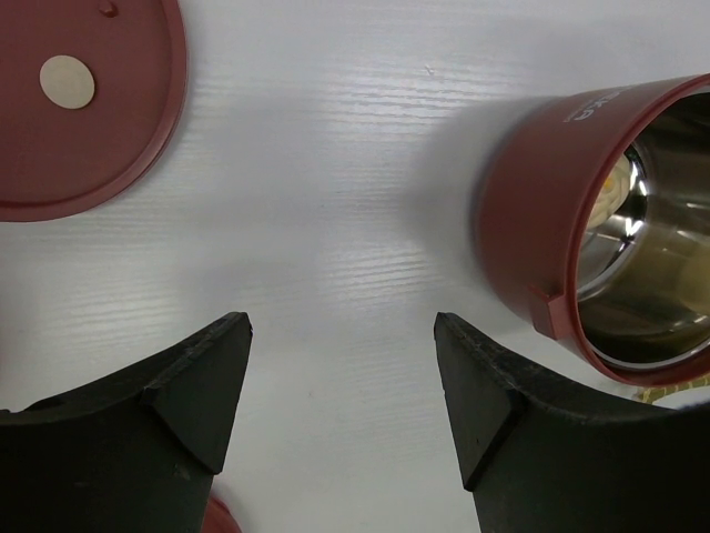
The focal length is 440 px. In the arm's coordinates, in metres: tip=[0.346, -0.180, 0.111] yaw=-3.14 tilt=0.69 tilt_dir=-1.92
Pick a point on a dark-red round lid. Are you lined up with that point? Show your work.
Dark-red round lid: at (70, 156)
Going straight down, the gripper lands at: (300, 259)
Offset right in the picture ≈ -0.102 m
Offset up in the picture ≈ 0.056 m
Picture right, in the arm's axes = (cos(yaw), sin(yaw)) = (cos(-3.14), sin(-3.14)) = (-1.000, -0.002)
Picture up, in the arm's axes = (-sin(yaw), cos(yaw)) = (0.002, -1.000)
Move = offset right × picture right + offset up × picture up = -0.102 × (-1.000, -0.002) + 0.056 × (0.002, -1.000) = (0.102, -0.056) m
Target = tip + move = (0.346, -0.180) + (0.102, -0.056) = (0.448, -0.236) m
Distance to move = √(0.102² + (-0.056)²) = 0.116 m
Lined up (within 0.02 m)? 0.116 ≥ 0.02, so no
